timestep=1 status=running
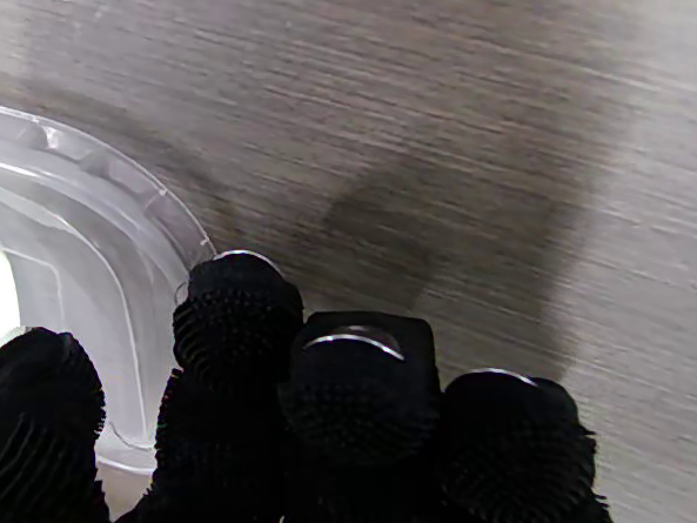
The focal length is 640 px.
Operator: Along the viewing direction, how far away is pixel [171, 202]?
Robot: about 12.1 centimeters
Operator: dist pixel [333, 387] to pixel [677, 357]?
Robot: about 6.1 centimeters
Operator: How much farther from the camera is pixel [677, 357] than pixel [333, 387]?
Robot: about 2.9 centimeters
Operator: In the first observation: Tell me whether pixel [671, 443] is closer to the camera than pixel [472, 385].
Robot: no
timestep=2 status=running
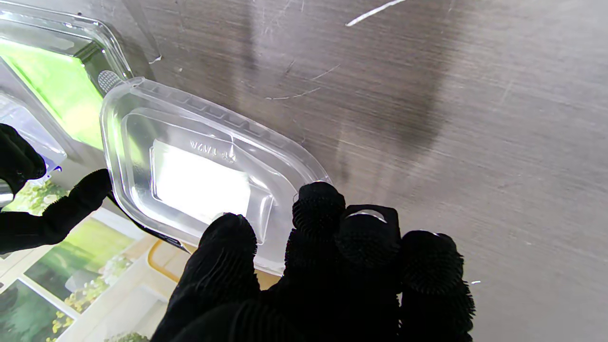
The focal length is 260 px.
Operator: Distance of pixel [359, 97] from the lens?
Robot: about 13.9 centimeters
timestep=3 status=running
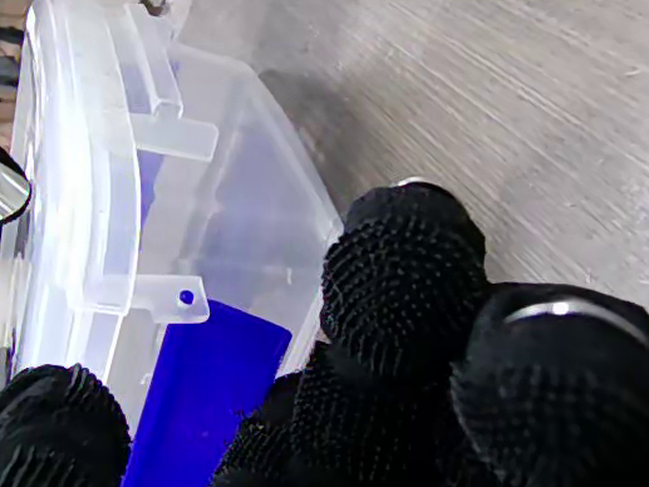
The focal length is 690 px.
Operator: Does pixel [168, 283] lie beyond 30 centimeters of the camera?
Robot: no
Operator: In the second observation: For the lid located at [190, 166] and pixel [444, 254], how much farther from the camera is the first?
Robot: about 8.6 centimeters
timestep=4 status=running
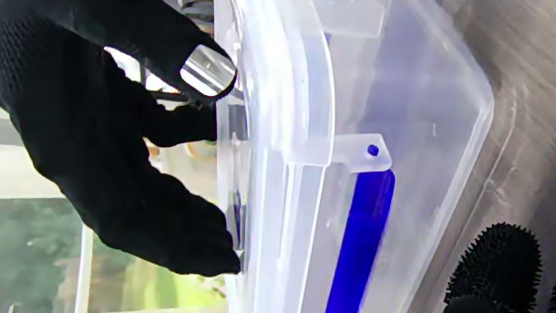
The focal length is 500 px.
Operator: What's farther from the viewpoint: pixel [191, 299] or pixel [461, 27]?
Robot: pixel [191, 299]
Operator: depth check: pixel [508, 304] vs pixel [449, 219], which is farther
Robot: pixel [449, 219]
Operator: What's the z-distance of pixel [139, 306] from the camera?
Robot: about 61.2 centimeters
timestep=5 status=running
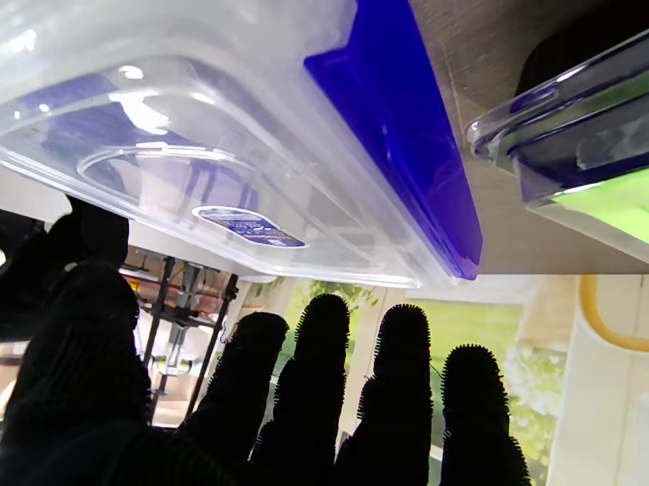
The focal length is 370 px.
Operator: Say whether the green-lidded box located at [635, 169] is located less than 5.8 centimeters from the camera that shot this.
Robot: no
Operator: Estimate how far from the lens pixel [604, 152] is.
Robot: about 10.5 centimeters
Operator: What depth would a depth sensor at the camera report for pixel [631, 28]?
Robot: about 11.6 centimeters
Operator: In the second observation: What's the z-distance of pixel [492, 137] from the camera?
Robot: about 12.4 centimeters
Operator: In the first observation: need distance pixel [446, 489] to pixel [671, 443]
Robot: about 5.4 centimeters
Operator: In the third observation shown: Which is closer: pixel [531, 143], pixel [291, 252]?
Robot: pixel [531, 143]
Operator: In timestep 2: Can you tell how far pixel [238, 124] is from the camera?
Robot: about 14.8 centimeters
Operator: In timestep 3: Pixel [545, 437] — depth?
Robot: about 8.4 centimeters
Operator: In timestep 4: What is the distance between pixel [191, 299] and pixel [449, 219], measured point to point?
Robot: about 50.8 centimeters
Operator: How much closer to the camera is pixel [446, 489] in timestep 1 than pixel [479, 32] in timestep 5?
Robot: 3.5 centimeters
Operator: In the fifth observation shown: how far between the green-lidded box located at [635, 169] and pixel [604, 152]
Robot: about 0.8 centimeters
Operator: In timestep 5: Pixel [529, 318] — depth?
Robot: about 41.0 centimeters
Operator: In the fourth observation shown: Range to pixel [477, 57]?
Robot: about 16.0 centimeters
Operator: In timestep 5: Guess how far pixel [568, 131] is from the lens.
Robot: about 11.0 centimeters
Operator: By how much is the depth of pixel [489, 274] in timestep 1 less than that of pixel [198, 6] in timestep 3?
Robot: 18.2 centimeters
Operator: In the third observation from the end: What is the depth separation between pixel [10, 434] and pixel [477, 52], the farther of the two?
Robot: about 3.0 centimeters
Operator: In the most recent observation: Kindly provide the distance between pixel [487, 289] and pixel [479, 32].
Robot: about 37.7 centimeters
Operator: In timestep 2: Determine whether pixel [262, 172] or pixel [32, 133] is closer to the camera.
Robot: pixel [262, 172]
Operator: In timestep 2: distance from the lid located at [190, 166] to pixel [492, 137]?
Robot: about 17.2 centimeters
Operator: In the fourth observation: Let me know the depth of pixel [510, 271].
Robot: about 11.3 centimeters
